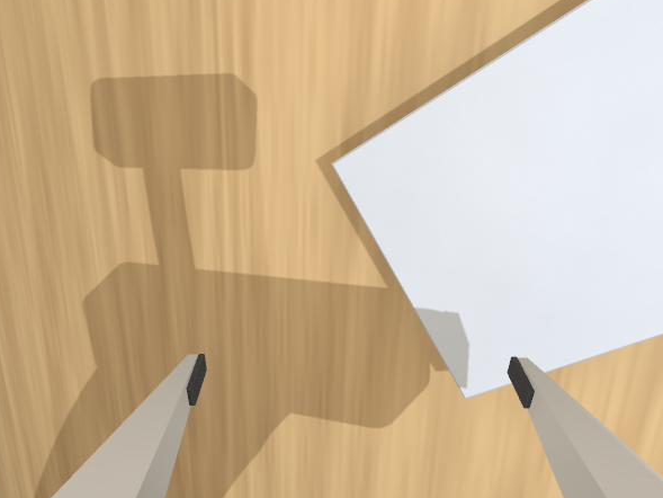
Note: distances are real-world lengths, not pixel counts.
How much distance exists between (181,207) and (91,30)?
0.093 m

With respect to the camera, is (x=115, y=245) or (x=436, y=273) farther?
(x=115, y=245)

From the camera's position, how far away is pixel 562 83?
0.148 meters

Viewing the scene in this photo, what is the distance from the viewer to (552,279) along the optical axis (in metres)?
0.163

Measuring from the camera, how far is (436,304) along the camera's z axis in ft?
0.589

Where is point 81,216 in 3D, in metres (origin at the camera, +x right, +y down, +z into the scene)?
(-0.138, -0.018, 0.261)

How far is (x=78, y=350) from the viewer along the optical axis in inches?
11.42

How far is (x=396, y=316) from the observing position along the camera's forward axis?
213mm

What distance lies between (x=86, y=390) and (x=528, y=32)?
308mm

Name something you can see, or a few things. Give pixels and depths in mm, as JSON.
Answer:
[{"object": "box", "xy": [545, 192], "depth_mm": 157}]

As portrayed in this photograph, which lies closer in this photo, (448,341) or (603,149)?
(603,149)

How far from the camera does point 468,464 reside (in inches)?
8.65

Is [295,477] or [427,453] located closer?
[427,453]

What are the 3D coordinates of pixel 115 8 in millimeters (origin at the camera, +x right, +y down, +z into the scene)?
(-100, -111, 220)

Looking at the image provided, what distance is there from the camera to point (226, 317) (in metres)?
0.245

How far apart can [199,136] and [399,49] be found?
3.92 inches

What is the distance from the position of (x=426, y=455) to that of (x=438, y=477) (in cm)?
1.2

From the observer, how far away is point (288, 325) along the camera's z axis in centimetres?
23.3
